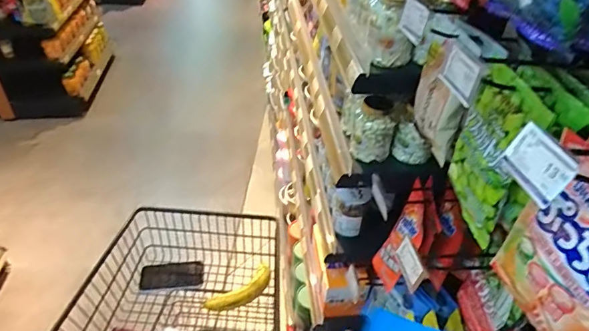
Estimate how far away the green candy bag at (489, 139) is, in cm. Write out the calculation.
Edges: (501, 64), (482, 248)
Real size across the line of sight ≈ 23.4 cm
Apparent size = √((501 − 482)² + (248 − 64)²) = 185 px
Focal length ≈ 420 px
Depth = focal length × real size ÷ apparent size = 420 × 23.4 ÷ 185 = 53.1 cm
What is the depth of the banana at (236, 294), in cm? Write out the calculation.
Edges: (204, 308), (269, 266)
Real size across the line of sight ≈ 19.1 cm
Apparent size = √((269 − 204)² + (308 − 266)²) = 77 px
Depth = focal length × real size ÷ apparent size = 420 × 19.1 ÷ 77 = 104.2 cm
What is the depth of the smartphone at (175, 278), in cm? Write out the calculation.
Edges: (139, 278), (204, 273)
Real size across the line of sight ≈ 16.7 cm
Apparent size = √((204 − 139)² + (278 − 273)²) = 65 px
Depth = focal length × real size ÷ apparent size = 420 × 16.7 ÷ 65 = 107.9 cm
